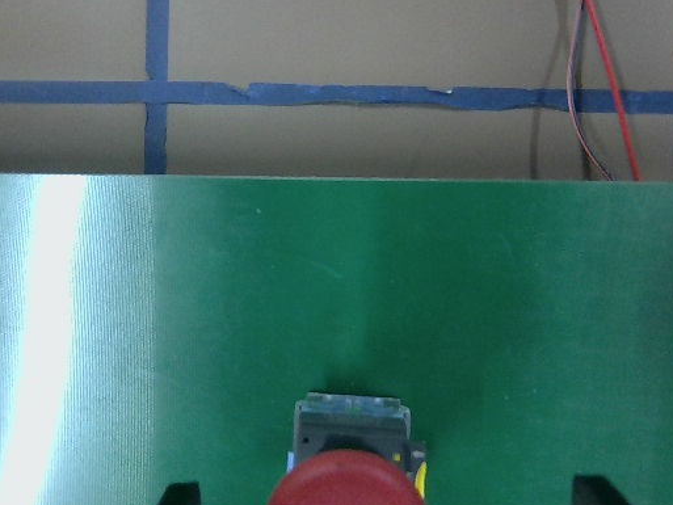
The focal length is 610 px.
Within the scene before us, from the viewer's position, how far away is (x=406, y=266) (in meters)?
0.203

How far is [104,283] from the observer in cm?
20.9

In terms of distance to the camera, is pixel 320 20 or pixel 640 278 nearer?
pixel 640 278

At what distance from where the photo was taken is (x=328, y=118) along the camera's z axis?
0.271 meters

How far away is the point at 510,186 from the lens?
0.200m

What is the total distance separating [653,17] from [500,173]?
92mm

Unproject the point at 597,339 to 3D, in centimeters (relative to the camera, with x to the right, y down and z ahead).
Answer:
(8.7, 2.9, 20.2)

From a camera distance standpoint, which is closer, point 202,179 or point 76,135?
point 202,179

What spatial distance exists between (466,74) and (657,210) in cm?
10.6

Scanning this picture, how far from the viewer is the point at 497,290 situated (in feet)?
0.664

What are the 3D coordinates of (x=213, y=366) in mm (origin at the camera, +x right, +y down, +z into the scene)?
(-42, 39, 208)

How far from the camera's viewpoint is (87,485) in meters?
0.211

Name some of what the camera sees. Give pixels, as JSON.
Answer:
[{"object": "red wire", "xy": [605, 59]}]

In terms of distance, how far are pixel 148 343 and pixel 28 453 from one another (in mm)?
59

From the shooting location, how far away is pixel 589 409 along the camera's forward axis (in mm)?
203

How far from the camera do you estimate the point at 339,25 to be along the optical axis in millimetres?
269

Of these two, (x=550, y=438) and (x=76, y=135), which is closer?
(x=550, y=438)

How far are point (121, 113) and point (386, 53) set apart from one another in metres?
0.121
